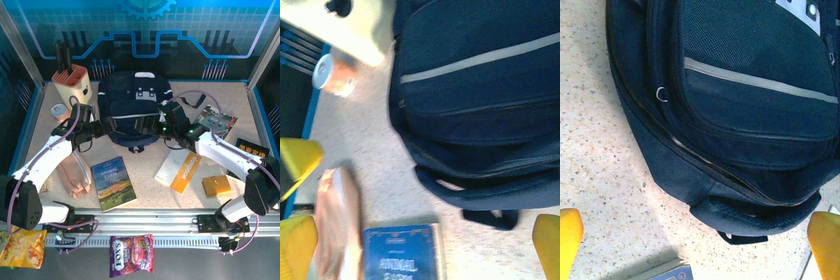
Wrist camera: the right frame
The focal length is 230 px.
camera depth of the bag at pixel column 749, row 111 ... 8.8 in.
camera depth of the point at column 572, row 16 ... 8.5 in.
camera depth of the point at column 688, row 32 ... 7.8 in.
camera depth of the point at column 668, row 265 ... 8.9 in.
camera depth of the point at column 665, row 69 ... 7.6 in.
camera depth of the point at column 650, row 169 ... 8.2 in.
